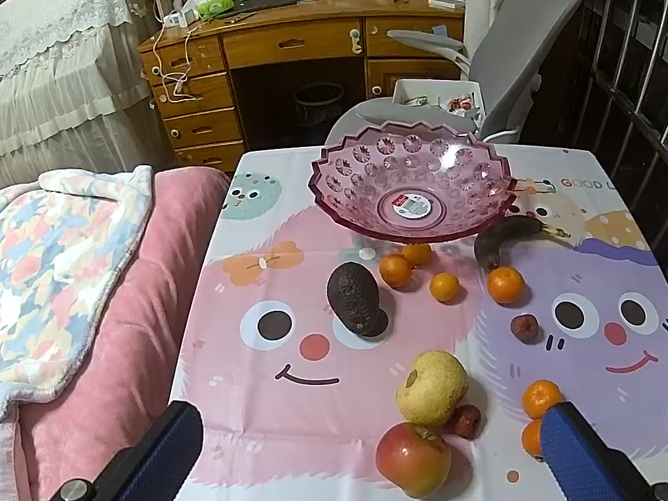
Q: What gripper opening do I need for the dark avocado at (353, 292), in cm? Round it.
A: 5 cm.
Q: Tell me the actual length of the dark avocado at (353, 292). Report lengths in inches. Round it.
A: 3 in.
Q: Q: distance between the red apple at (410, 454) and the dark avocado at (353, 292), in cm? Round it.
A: 19 cm.
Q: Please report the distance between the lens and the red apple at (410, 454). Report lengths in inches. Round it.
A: 12 in.
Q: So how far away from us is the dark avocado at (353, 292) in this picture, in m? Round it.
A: 0.43 m.
